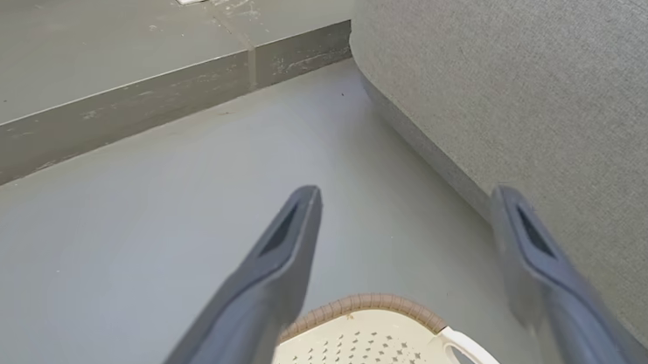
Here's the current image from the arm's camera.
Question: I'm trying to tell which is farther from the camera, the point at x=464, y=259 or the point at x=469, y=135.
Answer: The point at x=464, y=259.

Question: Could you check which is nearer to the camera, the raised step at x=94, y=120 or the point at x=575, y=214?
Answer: The point at x=575, y=214.

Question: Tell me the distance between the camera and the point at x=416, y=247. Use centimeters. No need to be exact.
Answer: 49 cm.

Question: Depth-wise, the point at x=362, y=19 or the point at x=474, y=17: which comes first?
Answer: The point at x=474, y=17.

